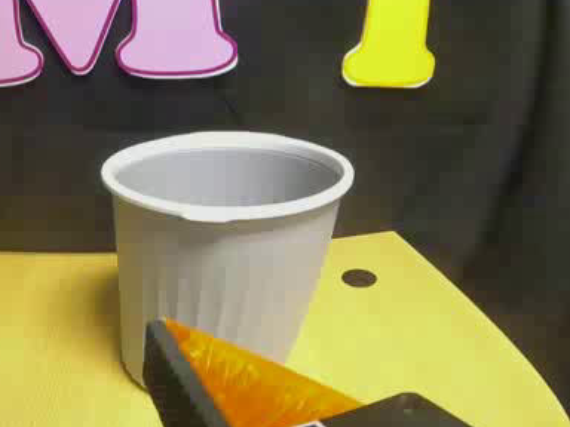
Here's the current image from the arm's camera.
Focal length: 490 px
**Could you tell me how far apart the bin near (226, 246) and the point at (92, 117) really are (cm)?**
Somewhere around 35.1 cm.

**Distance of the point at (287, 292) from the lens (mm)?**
Approximately 406 mm.

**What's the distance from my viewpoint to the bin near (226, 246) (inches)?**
Depth: 14.0 in.

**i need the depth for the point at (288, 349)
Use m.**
Close to 0.472 m.

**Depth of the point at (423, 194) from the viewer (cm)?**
About 83.1 cm from the camera.

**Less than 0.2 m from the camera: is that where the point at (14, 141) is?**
no

